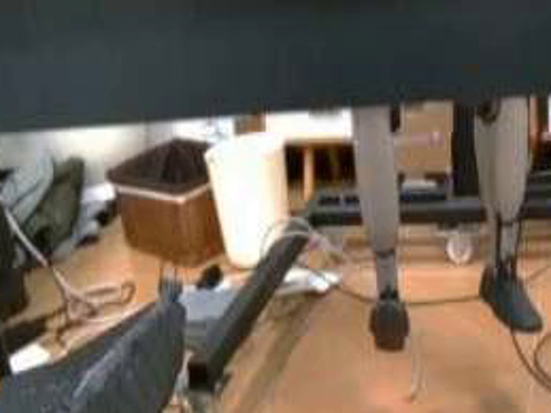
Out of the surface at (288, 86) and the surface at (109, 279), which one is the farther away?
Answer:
the surface at (109, 279)
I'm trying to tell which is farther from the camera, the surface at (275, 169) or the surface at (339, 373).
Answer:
the surface at (275, 169)
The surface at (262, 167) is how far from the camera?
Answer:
2.14 metres
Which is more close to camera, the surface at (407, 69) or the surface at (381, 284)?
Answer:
the surface at (407, 69)
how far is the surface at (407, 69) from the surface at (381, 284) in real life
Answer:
1.14 metres
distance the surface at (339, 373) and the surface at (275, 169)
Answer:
0.68 metres
